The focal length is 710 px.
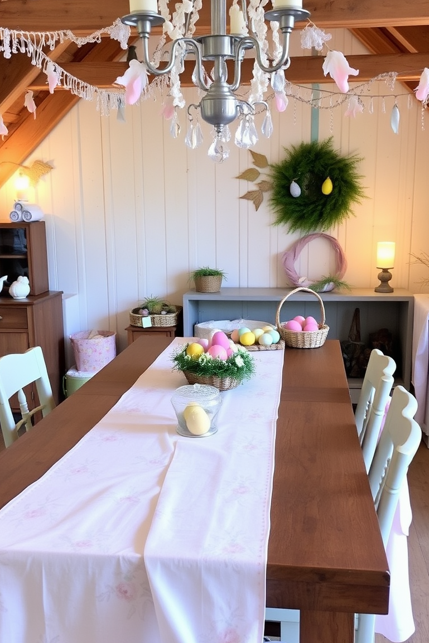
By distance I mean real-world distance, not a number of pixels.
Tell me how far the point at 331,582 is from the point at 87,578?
0.46 m

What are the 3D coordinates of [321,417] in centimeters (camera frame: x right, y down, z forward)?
(33, 30, 219)

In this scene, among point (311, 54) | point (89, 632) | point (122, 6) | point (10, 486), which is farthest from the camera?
point (311, 54)

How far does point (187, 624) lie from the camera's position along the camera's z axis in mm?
1326

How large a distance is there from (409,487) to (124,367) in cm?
158

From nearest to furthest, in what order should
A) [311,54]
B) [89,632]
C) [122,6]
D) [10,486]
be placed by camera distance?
1. [89,632]
2. [10,486]
3. [122,6]
4. [311,54]

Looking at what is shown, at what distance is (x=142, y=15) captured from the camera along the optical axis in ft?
5.73

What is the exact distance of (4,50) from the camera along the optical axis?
9.04 ft

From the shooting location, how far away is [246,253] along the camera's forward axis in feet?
16.3

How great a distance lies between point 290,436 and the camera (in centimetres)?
202

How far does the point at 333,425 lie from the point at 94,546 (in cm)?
95

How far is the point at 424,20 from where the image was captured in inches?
126

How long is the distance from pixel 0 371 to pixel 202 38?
4.10 feet

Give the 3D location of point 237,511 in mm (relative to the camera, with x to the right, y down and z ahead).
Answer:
(50, 414, 1536)

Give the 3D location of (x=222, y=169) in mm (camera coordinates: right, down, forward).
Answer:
(57, -1044, 4897)

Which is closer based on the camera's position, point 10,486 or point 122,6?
point 10,486

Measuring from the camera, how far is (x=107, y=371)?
282 cm

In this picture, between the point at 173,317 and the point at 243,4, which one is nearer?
the point at 243,4

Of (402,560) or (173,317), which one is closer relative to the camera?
(402,560)

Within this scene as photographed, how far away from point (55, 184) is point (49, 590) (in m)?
4.04

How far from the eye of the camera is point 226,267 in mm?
4995

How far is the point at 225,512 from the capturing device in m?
1.53

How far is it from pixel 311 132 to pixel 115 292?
1.75 metres
